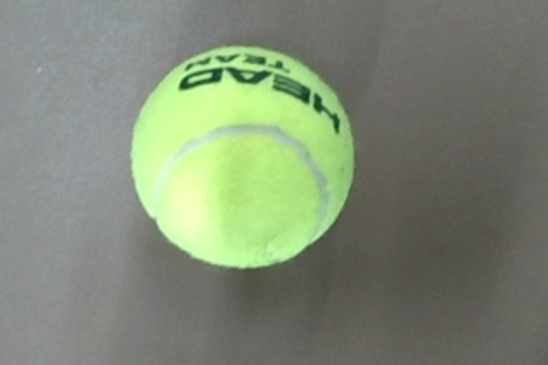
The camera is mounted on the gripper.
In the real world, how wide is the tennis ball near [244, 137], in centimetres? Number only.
6.3
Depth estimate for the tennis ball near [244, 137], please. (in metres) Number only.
0.174
